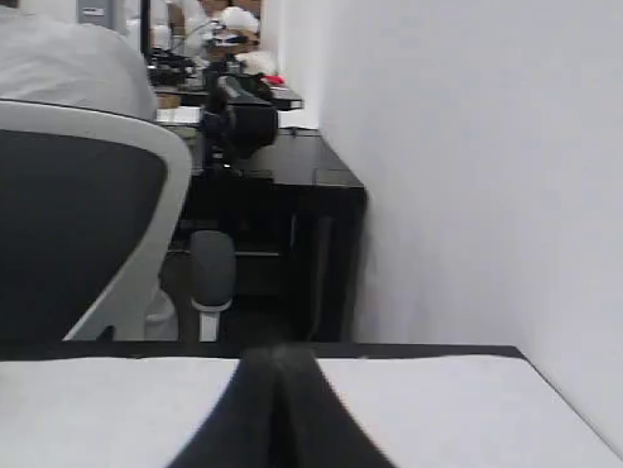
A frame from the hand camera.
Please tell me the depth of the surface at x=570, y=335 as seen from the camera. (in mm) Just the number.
472
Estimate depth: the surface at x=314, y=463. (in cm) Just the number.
7.9
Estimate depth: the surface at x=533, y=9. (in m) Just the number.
0.509
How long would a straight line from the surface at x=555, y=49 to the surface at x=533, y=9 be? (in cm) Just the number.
4.7
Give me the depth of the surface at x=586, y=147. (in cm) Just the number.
45.3
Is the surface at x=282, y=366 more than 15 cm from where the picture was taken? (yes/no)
No
